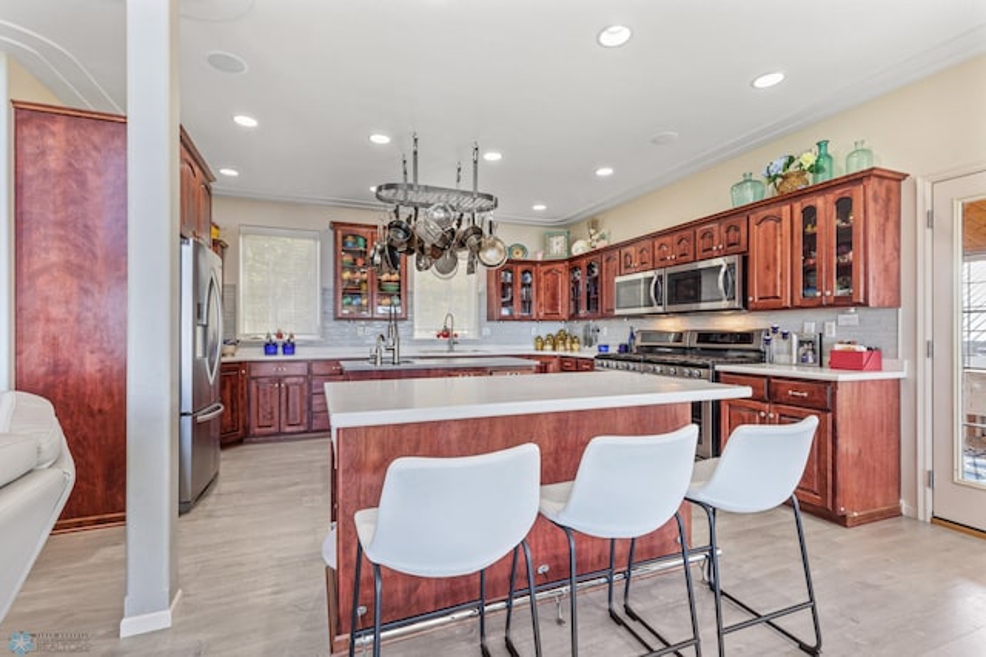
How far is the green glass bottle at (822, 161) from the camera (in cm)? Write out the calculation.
Edge pixels: (823, 139), (823, 181)
Real size ≈ 30.0 cm
Size in the image = 181 - 139 = 42 px
Focal length ≈ 480 px
Distance = focal length × real size / size in the image = 480 × 30.0 / 42 = 342.9 cm
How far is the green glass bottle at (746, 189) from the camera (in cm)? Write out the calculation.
Edge pixels: (729, 189), (766, 189)
Real size ≈ 30.6 cm
Size in the image = 766 - 729 = 37 px
Distance = focal length × real size / size in the image = 480 × 30.6 / 37 = 397.0 cm
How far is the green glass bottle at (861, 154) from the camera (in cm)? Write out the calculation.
Edge pixels: (859, 140), (859, 171)
Real size ≈ 20.6 cm
Size in the image = 171 - 140 = 31 px
Distance = focal length × real size / size in the image = 480 × 20.6 / 31 = 319.0 cm
